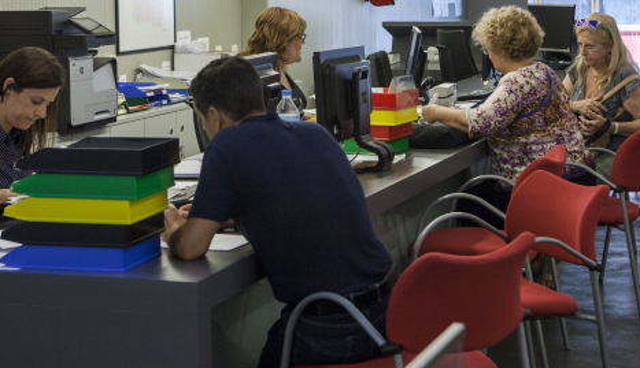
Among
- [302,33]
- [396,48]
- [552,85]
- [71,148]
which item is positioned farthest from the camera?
[396,48]

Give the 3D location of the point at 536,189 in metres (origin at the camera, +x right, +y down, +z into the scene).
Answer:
(0.70, 0.02, 2.89)

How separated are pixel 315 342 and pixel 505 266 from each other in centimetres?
48

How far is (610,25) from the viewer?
181 inches

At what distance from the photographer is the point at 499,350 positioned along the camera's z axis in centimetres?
370

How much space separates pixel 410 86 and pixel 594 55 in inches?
61.2

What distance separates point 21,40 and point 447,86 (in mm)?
2024

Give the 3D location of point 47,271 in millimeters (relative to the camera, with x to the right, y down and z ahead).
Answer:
(-620, 199, 2006)

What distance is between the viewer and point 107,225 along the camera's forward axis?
77.8 inches

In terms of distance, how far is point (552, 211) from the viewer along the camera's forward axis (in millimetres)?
2835

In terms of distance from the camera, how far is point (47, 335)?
6.58ft

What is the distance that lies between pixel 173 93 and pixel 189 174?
2336 millimetres

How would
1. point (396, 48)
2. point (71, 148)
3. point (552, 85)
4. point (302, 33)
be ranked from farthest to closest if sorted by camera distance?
1. point (396, 48)
2. point (302, 33)
3. point (552, 85)
4. point (71, 148)

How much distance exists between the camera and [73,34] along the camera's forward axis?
3.98m

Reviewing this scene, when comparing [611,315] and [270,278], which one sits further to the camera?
[611,315]

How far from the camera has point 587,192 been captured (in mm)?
2779

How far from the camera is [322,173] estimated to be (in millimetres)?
2132

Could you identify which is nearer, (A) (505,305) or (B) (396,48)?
(A) (505,305)

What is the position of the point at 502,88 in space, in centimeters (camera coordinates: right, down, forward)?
(74, -39, 363)

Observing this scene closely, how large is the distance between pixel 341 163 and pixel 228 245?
0.35m

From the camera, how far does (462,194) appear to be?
9.98ft

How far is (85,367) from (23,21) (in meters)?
2.47

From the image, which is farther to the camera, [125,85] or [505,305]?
[125,85]
